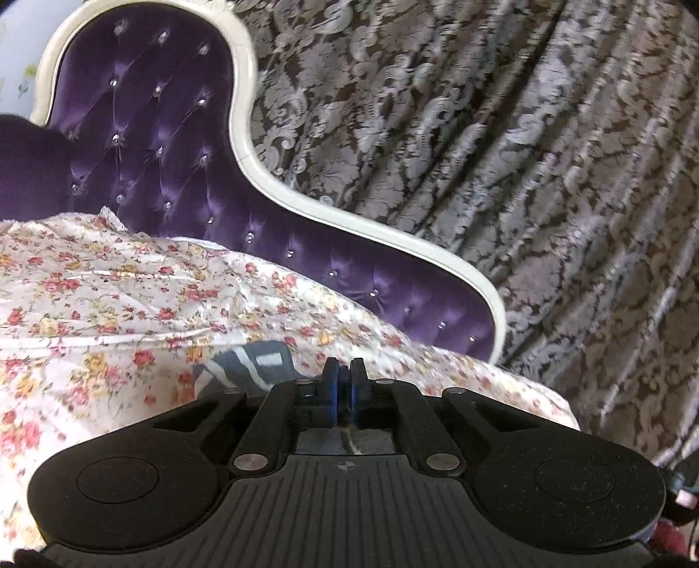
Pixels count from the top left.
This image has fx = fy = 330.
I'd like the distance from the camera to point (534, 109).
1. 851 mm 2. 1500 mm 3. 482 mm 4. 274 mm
3
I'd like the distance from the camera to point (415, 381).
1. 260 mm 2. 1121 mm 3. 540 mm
3
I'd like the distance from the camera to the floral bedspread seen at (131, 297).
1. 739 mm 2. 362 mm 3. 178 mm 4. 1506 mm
2
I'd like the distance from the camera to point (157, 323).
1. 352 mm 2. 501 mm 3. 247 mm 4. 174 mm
1
